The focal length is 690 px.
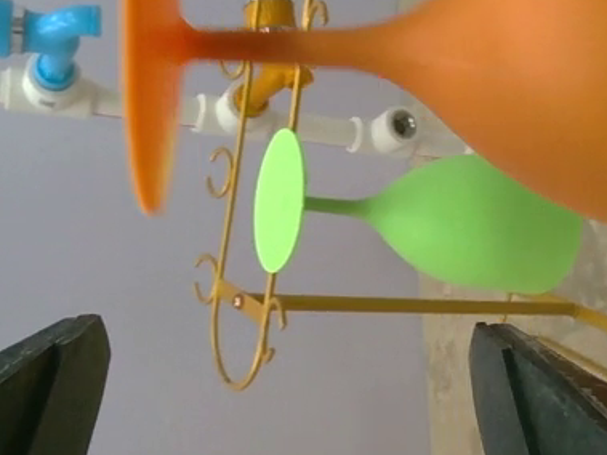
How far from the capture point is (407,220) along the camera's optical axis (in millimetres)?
369

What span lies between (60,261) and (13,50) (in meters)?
0.306

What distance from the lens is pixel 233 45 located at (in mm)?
146

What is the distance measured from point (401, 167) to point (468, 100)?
0.737 meters

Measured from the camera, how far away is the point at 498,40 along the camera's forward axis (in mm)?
135

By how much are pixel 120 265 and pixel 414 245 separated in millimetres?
423

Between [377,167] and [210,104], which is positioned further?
[377,167]

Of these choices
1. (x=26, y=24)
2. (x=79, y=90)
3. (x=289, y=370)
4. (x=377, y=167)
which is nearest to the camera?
(x=26, y=24)

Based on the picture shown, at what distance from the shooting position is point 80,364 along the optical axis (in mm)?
141

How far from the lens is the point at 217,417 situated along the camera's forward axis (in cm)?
71.0

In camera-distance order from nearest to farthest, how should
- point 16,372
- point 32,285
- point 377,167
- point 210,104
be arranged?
point 16,372 < point 210,104 < point 32,285 < point 377,167

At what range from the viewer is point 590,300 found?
0.586 m

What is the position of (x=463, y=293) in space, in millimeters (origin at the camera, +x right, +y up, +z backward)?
(177, -73, -755)

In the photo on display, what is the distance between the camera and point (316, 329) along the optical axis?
775 millimetres

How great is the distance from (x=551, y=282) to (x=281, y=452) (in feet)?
1.398

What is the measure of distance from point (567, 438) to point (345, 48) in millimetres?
89

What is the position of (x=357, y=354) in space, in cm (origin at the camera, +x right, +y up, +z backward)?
(6.2, -14.5, -78.5)

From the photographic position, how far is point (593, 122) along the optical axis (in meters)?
0.133

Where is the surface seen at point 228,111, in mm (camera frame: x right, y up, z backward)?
(-60, 93, -557)

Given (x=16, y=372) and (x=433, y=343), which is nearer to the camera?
(x=16, y=372)

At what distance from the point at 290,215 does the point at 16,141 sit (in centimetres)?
46.9

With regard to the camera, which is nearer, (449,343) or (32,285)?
(32,285)

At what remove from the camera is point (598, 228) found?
58.4cm
